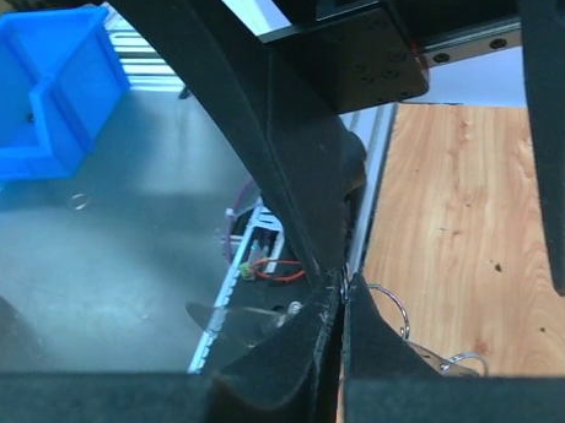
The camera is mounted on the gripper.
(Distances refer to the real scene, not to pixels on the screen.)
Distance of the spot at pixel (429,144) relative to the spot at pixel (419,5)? ~48.7 centimeters
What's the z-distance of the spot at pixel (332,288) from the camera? It's roughly 12.9 centimeters from the lens.
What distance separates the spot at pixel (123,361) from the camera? The depth is 50.1 centimeters.
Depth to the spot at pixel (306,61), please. Approximately 17.9 centimeters.
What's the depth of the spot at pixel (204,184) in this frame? Close to 64.6 centimeters.
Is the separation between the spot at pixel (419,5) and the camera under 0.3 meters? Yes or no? Yes.
